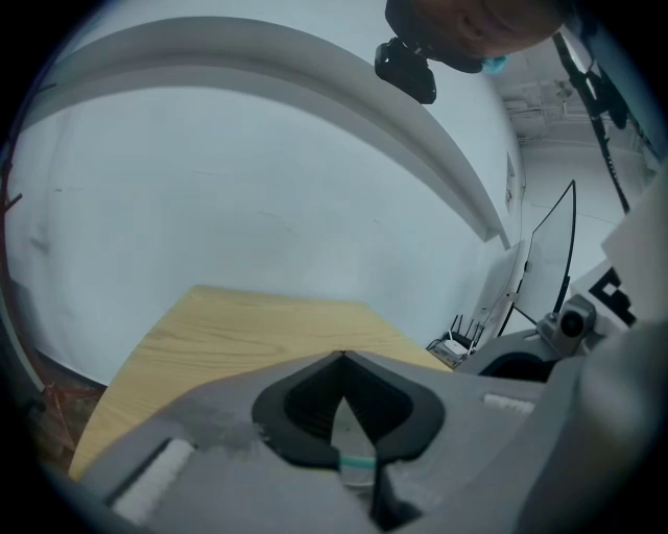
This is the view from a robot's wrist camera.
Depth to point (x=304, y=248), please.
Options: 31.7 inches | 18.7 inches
18.7 inches
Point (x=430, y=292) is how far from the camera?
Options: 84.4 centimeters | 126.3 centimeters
84.4 centimeters
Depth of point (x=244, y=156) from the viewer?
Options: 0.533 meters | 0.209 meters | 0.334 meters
0.334 meters
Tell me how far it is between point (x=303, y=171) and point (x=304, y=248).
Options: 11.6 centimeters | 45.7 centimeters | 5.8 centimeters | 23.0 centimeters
23.0 centimeters
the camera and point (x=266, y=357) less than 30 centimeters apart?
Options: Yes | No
Yes
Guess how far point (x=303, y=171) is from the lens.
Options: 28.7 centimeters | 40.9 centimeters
40.9 centimeters
